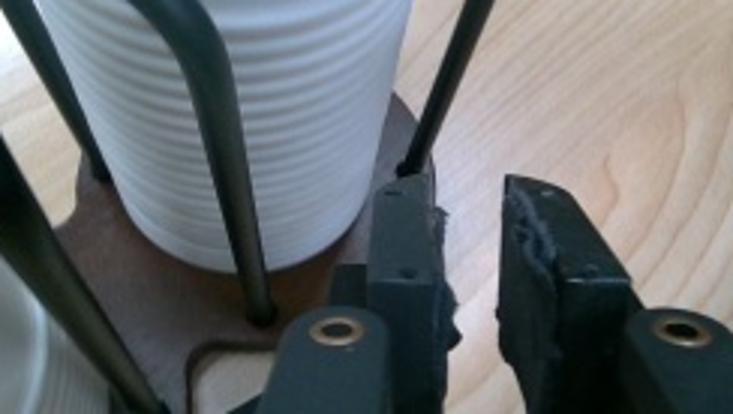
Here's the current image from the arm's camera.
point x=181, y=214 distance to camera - 16.2 cm
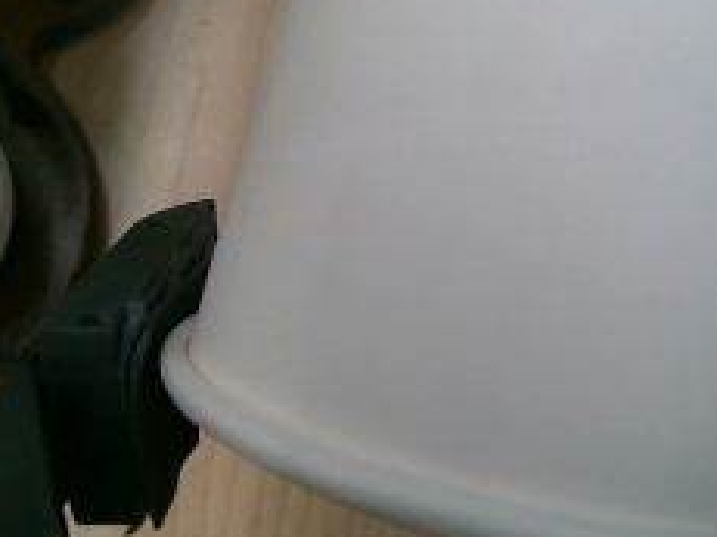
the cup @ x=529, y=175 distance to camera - 5.6 cm
